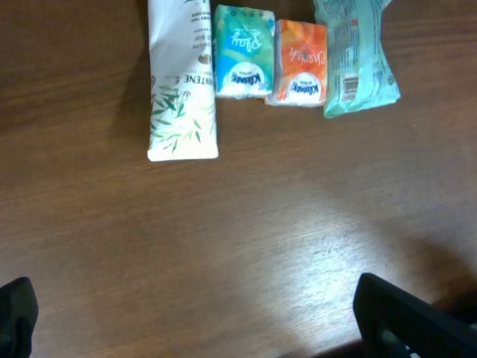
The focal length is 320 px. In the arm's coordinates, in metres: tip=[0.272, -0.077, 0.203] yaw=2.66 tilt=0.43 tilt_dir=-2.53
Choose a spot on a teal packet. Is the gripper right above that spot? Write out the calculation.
Teal packet: pixel (363, 89)
Spot straight below the gripper: (150, 198)
Offset right in the picture ≈ 0.200 m
Offset up in the picture ≈ 0.105 m
Picture right, in the arm's axes = (cos(yaw), sin(yaw)) = (cos(2.66), sin(2.66)) = (-0.886, 0.463)
Picture up, in the arm's axes = (-sin(yaw), cos(yaw)) = (-0.463, -0.886)
Move = offset right · picture right + offset up · picture up = 0.200 · (-0.886, 0.463) + 0.105 · (-0.463, -0.886) = (-0.226, 0.000) m
Goal = tip + move = (0.272, -0.077) + (-0.226, 0.000) = (0.046, -0.077) m
Distance to move = √((-0.226)² + 0.000²) = 0.226 m
Lined up (within 0.02 m)? 0.226 ≥ 0.02, so no
